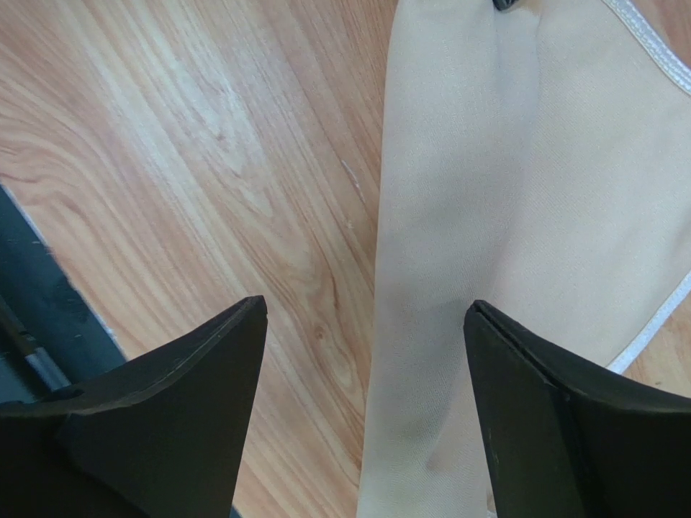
1. Which one is more in the foreground, the spot at pixel (140,114) or the spot at pixel (671,389)?
It's the spot at pixel (140,114).
2. When you look at this picture and think about how far things are from the camera, which would you say is nearer, the napkin near (517,194) or the spot at pixel (134,452)?
That would be the spot at pixel (134,452).
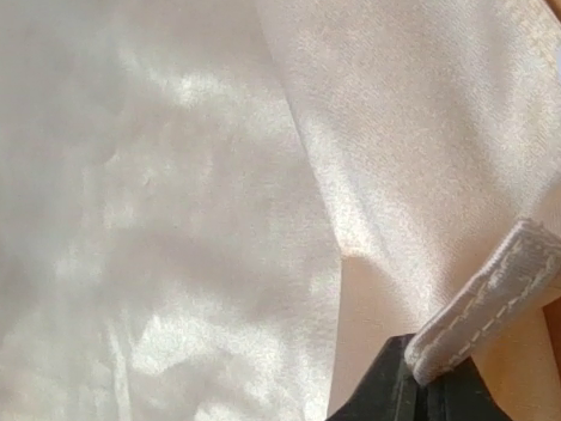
3. Which one is more in the foreground, the spot at pixel (377,373) or the spot at pixel (113,7)?
It's the spot at pixel (377,373).
4. When you look at this picture and think about how far things are from the camera, which would you say is nearer, the napkin near (115,160) or the spot at pixel (273,235)?
That would be the spot at pixel (273,235).
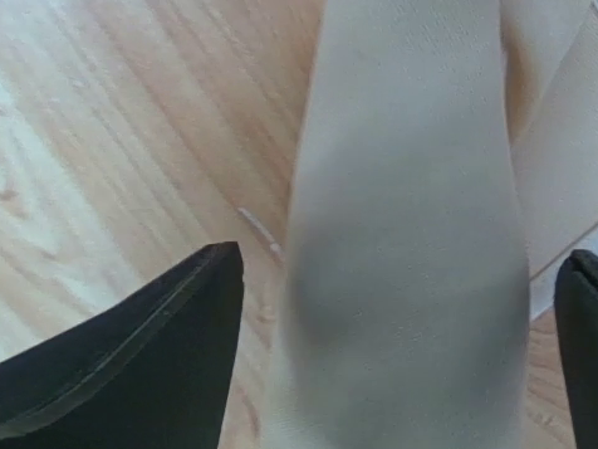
5. Which one is more in the foreground, the spot at pixel (405,189) or the spot at pixel (273,229)?
It's the spot at pixel (405,189).
6. When you look at this picture and think about how far things are from the camera, which would you say is nearer, the spot at pixel (104,444) or the napkin near (408,289)?
That would be the spot at pixel (104,444).
